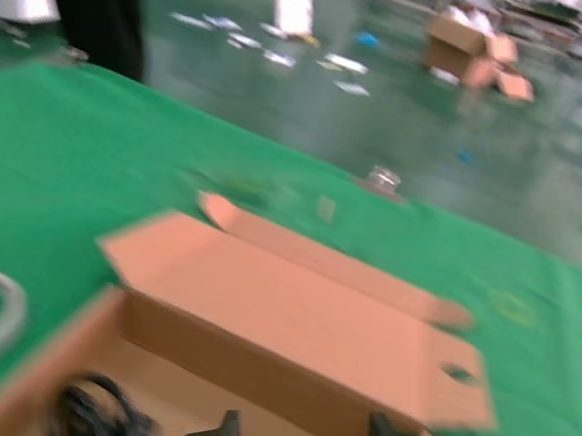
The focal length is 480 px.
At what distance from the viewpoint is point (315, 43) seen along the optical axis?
4039 mm

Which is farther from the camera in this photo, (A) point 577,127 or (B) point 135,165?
(A) point 577,127

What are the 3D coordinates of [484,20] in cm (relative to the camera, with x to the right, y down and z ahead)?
(152.4, -155.7, 391.3)

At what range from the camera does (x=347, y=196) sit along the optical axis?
2.105 feet

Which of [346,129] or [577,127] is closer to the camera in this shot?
[346,129]

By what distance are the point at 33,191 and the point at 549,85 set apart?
522.3 centimetres

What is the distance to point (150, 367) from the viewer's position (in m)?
0.355

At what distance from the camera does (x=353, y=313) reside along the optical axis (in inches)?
17.27

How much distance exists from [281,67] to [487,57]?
166.5cm

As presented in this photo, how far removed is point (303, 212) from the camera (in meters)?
0.585

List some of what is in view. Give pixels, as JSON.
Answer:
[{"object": "cord", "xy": [99, 427]}]

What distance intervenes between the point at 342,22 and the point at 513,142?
2.220 m

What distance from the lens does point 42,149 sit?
1.831 ft

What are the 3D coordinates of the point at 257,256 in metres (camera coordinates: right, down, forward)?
(-0.034, 0.039, 0.484)

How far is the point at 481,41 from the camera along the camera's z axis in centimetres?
374.3

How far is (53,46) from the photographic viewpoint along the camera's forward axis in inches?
103.93

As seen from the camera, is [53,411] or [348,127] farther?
[348,127]

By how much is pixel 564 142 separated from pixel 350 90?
5.474ft
